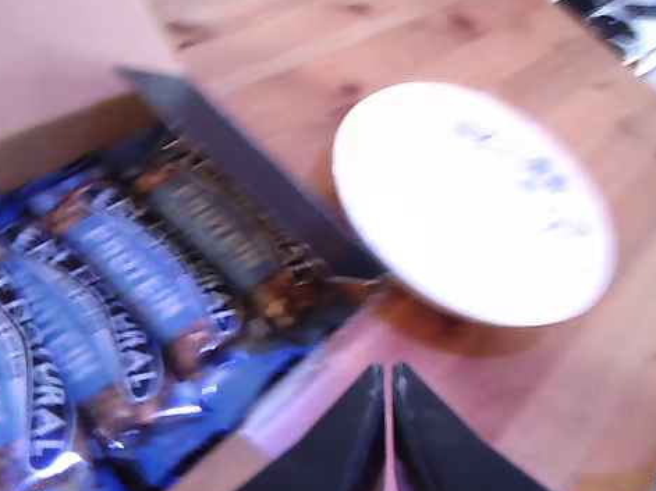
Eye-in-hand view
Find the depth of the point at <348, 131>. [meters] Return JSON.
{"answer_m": 0.40}

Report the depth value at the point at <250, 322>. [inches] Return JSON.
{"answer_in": 11}

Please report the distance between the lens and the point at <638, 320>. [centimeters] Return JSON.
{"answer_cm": 44}

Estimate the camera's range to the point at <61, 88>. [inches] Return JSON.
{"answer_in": 11}

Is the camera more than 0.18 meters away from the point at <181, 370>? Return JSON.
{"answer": true}

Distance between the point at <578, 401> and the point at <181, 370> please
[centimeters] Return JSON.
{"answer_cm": 25}

